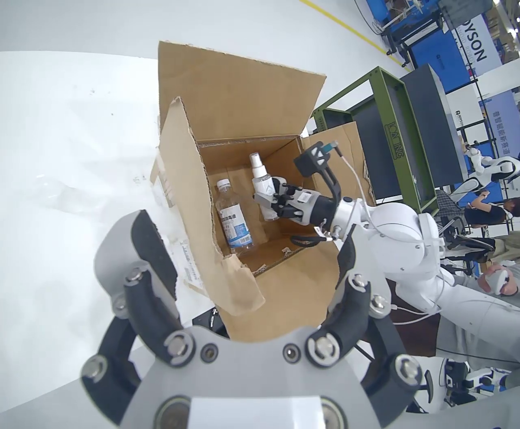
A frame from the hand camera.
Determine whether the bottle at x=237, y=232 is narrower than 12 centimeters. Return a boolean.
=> True
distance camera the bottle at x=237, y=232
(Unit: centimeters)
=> It's roughly 44.1 centimeters from the lens.
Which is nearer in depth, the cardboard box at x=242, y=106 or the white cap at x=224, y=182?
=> The cardboard box.
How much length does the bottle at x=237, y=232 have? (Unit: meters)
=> Best guess, 0.174 meters.
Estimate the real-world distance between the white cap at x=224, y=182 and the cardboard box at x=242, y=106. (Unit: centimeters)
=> Close to 18.7 centimeters.
